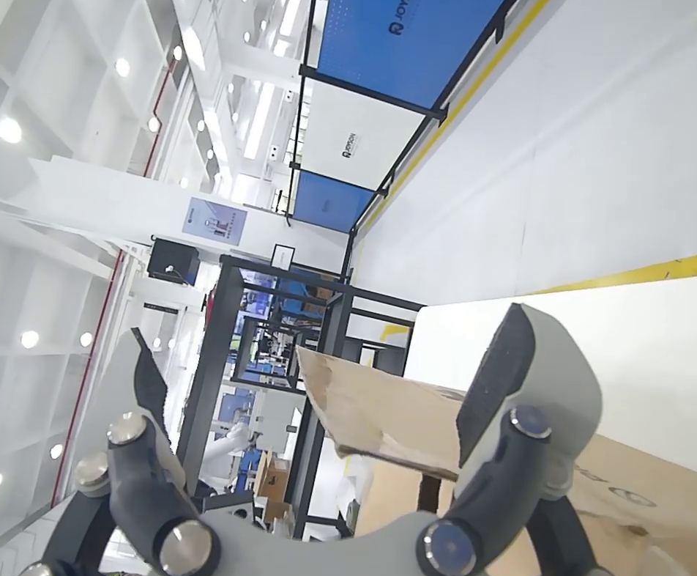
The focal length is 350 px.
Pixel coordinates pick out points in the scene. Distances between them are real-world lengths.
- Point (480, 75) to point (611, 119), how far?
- Roughly 1.33 metres.
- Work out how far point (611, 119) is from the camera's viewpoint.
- Close to 1.13 metres.
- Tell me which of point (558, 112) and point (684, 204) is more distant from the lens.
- That's point (558, 112).
